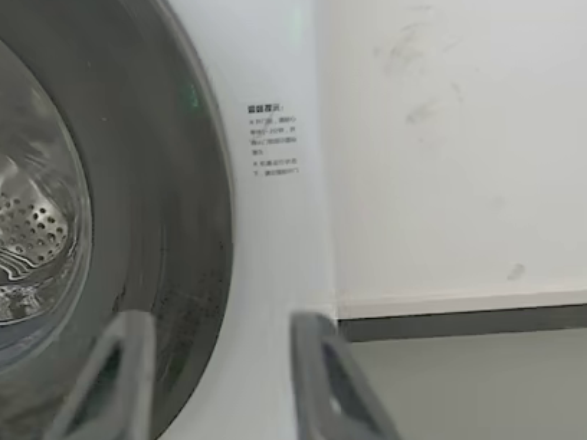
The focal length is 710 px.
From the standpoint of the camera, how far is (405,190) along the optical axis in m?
1.097

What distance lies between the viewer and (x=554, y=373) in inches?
41.68

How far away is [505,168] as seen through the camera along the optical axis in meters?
1.082

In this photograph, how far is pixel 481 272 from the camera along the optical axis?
114.1cm

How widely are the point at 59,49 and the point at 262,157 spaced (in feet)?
0.454

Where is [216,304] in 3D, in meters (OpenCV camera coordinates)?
(-0.050, 0.053, 0.444)

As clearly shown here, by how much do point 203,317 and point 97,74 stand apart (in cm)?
16.1

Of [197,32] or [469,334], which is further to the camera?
[469,334]

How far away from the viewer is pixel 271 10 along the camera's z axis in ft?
1.408

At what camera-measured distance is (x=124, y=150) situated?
424mm

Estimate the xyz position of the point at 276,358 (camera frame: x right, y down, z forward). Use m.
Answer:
(-0.013, 0.098, 0.500)

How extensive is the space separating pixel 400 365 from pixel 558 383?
222mm

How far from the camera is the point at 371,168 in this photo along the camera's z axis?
108.7 centimetres

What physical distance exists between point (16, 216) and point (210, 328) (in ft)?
0.623

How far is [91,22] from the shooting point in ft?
1.285

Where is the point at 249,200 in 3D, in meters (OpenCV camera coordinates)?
(-0.031, -0.013, 0.469)

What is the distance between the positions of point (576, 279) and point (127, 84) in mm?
920

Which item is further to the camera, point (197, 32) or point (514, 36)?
point (514, 36)

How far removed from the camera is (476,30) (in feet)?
3.332

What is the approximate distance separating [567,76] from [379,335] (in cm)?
47.1
